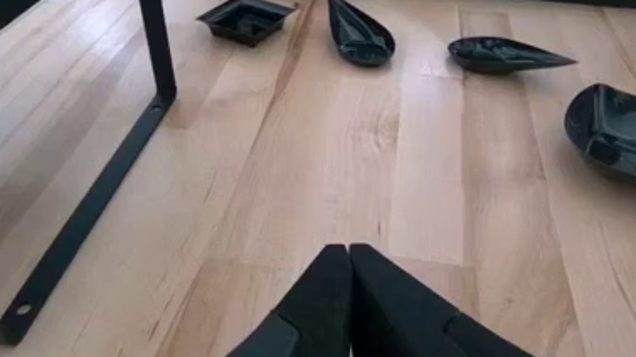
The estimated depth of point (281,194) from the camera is 32.2 cm.
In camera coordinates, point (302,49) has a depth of 45.4 cm.
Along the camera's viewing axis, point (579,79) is 43.1 cm out.
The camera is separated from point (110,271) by 27.5 cm.
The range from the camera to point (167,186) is 32.5 cm.
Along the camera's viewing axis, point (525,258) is 29.0 cm out.
